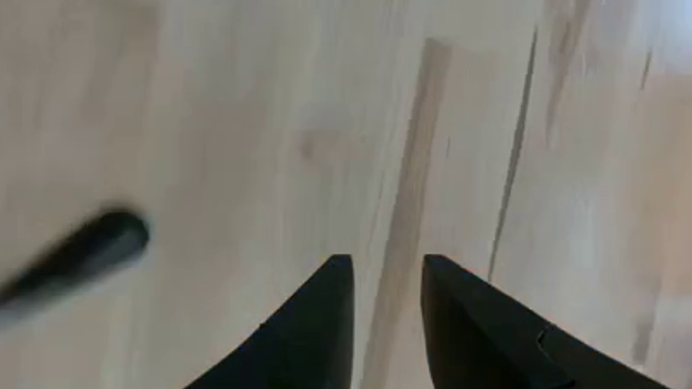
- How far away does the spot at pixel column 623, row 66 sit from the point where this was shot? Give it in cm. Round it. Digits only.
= 22
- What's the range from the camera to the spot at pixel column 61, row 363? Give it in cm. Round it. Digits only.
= 17
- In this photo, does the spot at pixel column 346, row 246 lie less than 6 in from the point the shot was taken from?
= No
